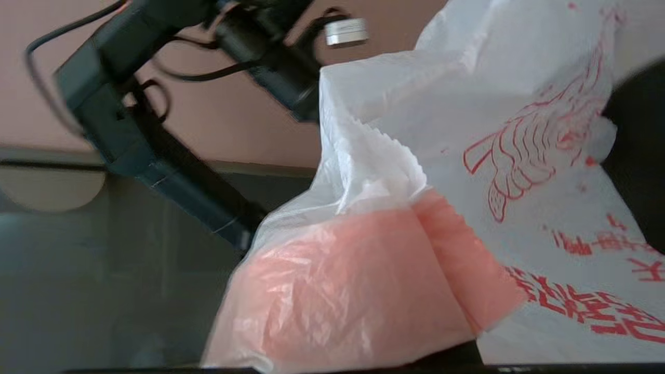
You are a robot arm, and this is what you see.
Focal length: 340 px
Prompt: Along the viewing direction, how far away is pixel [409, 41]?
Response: 70.6 cm

